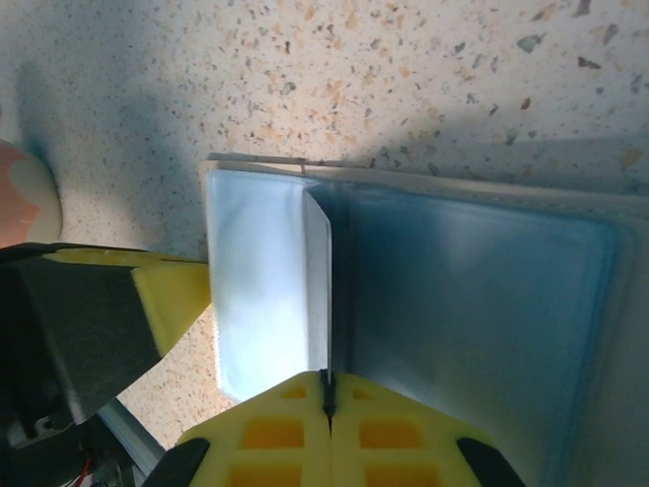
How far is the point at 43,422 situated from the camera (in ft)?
0.46

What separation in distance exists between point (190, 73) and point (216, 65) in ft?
0.06

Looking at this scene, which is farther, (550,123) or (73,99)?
(73,99)

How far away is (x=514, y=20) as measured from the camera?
3.16 inches

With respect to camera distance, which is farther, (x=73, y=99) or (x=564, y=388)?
(x=73, y=99)

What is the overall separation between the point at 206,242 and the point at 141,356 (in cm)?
5.6

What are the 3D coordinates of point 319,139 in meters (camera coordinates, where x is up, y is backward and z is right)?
(0.033, -0.122, -0.002)

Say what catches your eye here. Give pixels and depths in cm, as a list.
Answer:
- thin white credit card (318, 279): 12.9 cm

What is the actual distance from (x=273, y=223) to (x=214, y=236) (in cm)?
3.8

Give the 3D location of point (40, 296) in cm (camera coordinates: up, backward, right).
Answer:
(-1.6, -12.9, -9.4)

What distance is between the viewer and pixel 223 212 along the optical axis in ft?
0.52

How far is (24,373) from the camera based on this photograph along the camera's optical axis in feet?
0.45

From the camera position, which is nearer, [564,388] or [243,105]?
[564,388]

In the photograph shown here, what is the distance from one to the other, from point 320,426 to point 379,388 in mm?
18

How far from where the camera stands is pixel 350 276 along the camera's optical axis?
0.12 m

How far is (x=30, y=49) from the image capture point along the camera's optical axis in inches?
11.55

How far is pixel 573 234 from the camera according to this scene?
79 millimetres

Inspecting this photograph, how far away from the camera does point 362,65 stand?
0.349 ft
